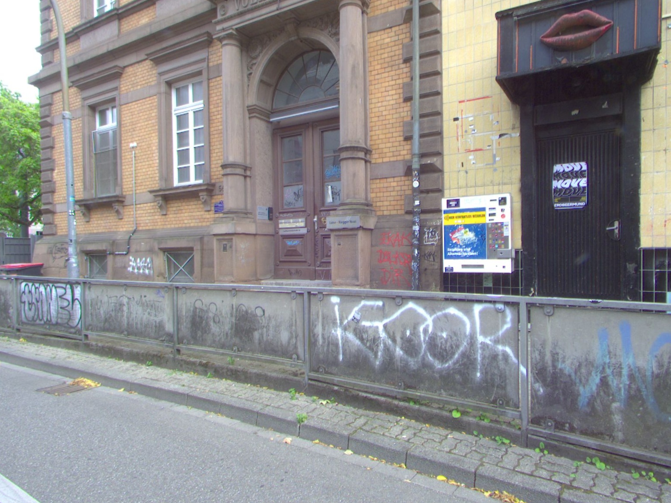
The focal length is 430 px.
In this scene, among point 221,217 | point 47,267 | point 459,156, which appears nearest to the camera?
point 459,156

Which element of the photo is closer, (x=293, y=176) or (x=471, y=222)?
(x=471, y=222)

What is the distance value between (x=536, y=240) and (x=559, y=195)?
2.27ft

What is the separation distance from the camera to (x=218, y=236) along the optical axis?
826 centimetres

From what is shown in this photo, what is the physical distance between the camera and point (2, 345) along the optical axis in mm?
6933

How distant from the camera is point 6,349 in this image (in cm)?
673

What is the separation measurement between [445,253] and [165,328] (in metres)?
3.98

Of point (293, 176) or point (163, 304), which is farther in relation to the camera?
point (293, 176)

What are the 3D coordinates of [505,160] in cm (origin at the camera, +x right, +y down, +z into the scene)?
(245, -126, 605)

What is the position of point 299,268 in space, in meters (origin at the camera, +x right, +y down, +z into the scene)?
(-0.71, 0.32, 8.51)

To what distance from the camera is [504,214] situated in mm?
5588

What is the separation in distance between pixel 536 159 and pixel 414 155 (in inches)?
67.7

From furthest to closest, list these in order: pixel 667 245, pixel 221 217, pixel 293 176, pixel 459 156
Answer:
pixel 293 176 > pixel 221 217 > pixel 459 156 > pixel 667 245

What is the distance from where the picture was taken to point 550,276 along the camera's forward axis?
5870mm

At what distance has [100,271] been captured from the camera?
10995 millimetres

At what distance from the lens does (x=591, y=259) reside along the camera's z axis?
5.65 m

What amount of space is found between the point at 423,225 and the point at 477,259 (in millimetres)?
1058

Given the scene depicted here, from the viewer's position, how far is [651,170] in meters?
5.14

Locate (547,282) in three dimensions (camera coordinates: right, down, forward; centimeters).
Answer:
(301, 43, 593)

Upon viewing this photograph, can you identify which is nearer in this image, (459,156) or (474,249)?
(474,249)

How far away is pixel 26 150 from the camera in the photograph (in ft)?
89.7

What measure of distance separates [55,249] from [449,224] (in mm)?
10974

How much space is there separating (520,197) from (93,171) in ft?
34.7
